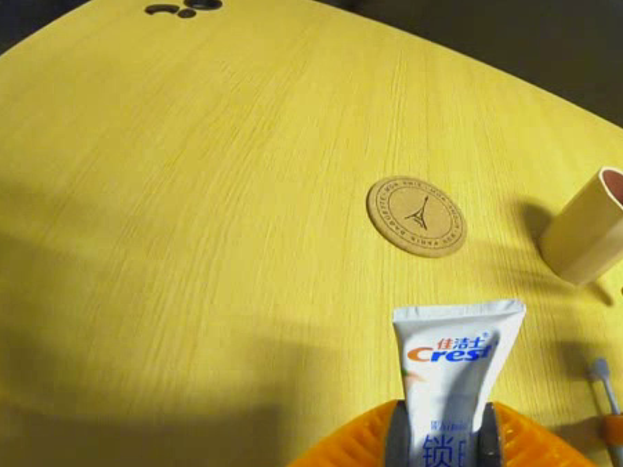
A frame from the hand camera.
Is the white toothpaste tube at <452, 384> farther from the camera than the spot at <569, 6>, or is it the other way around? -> spot at <569, 6>
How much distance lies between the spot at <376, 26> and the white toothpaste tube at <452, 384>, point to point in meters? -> 0.676
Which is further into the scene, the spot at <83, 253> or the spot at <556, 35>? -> spot at <556, 35>
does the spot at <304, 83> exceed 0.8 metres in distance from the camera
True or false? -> false
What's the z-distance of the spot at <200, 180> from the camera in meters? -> 0.341
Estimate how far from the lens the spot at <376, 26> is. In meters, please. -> 0.640
